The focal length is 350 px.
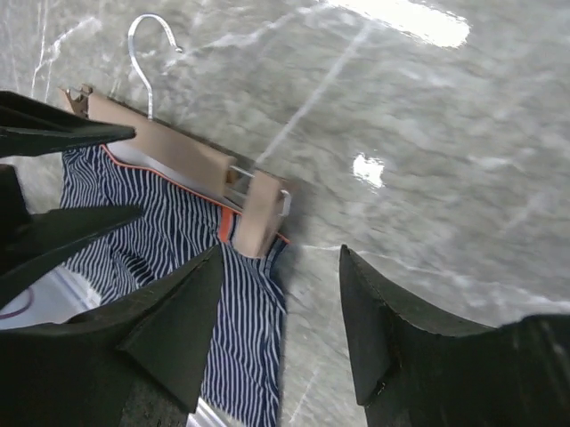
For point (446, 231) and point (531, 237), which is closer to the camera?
point (531, 237)

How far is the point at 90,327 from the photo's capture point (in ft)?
0.210

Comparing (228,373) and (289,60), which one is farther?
(228,373)

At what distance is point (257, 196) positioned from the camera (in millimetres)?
222

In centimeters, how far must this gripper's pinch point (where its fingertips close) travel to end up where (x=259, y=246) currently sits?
8.1

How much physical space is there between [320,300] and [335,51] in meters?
0.165

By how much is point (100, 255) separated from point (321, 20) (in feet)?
1.240

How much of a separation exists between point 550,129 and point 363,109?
8.9cm

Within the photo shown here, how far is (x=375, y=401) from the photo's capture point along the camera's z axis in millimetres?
83

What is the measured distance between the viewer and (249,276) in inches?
11.18

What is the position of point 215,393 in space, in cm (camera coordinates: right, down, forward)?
(-7.8, 18.7, 35.8)

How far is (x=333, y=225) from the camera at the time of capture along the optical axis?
0.230 m

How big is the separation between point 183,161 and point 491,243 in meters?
0.214

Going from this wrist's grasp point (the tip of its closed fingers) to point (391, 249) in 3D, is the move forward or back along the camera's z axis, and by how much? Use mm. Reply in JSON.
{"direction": "forward", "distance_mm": 62}

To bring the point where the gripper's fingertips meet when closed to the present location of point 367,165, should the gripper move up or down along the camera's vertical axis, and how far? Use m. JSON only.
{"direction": "up", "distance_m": 0.046}

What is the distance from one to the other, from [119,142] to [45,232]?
121 mm

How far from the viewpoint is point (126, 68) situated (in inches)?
12.15

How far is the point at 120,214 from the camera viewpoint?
249 millimetres

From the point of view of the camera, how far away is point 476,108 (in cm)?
16.6

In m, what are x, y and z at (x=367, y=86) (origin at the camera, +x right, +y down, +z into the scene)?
(0.042, -0.069, 0.193)

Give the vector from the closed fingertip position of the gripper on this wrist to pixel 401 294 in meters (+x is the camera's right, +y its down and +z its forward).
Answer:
(0.034, 0.004, -0.056)

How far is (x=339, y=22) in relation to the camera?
0.192 meters

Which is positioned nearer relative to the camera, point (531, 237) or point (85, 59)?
point (531, 237)

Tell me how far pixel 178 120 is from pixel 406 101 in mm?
186

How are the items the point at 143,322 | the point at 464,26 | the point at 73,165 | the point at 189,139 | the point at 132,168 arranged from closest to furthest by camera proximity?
the point at 143,322, the point at 464,26, the point at 189,139, the point at 132,168, the point at 73,165

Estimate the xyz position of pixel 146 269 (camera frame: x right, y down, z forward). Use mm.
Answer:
(-151, 61, 364)

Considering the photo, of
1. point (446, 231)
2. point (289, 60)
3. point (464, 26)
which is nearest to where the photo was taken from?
point (464, 26)
